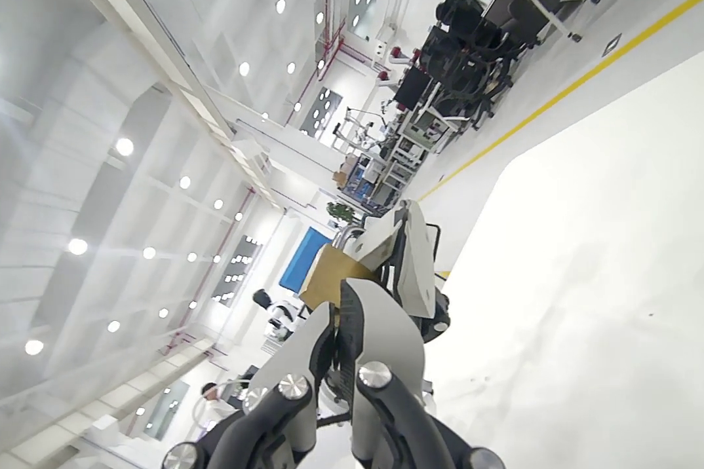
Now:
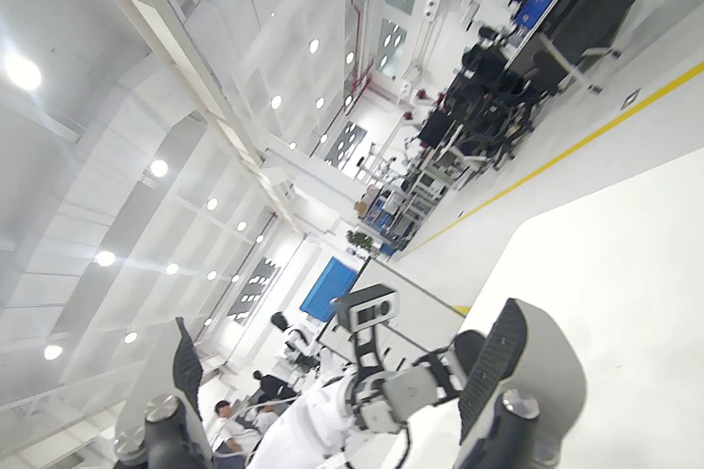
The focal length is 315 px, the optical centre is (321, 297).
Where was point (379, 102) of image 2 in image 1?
[354, 65]
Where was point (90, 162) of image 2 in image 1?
[49, 144]
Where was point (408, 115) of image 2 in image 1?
[383, 75]
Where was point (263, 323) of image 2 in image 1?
[249, 302]
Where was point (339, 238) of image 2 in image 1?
[320, 211]
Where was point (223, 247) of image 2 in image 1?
[201, 228]
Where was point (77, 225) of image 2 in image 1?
[42, 213]
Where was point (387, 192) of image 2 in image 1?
[365, 160]
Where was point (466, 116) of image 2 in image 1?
[443, 73]
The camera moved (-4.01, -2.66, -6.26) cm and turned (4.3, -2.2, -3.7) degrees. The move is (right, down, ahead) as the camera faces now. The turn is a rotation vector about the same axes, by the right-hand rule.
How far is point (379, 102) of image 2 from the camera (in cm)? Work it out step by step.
In image 1: (354, 65)
Lens distortion: small
Without the rotation = (354, 65) rotated by (-4.3, 2.2, 3.7) degrees = (378, 101)
Parallax in x = 378 - 379 = -1 px, too small to triangulate
Depth ≈ 599.1 cm
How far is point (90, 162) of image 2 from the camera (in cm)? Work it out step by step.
In image 1: (49, 144)
Lens distortion: too large to triangulate
Depth ≈ 292.9 cm
